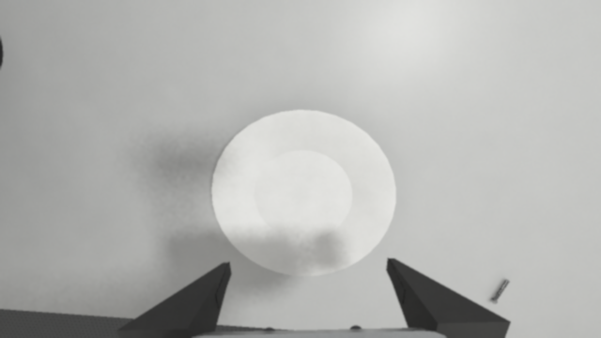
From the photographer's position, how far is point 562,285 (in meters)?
0.260

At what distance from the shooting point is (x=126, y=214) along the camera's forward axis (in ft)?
0.839

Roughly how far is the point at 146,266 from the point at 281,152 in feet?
0.719

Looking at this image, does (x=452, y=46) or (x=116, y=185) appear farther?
(x=116, y=185)

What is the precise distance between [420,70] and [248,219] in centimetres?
20.8

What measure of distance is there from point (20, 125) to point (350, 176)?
324mm

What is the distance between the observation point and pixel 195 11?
0.189 metres

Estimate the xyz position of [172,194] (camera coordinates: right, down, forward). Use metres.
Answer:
(-0.134, 0.027, 0.245)

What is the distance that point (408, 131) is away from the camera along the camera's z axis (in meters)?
0.212

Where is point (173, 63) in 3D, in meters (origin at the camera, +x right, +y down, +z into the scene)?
(-0.110, -0.091, 0.202)

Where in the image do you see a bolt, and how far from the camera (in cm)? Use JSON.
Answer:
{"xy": [500, 292], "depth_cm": 26.2}

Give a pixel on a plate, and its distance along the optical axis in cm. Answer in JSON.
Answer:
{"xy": [303, 192], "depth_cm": 23.3}

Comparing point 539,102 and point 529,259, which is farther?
point 529,259

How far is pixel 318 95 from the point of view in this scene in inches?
8.09

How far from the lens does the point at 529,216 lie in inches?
9.23

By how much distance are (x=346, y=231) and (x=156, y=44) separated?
243 millimetres

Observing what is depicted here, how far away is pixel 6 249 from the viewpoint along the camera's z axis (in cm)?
28.0

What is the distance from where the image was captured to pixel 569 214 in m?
0.232

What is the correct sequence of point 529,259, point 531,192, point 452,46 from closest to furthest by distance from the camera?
point 452,46 < point 531,192 < point 529,259
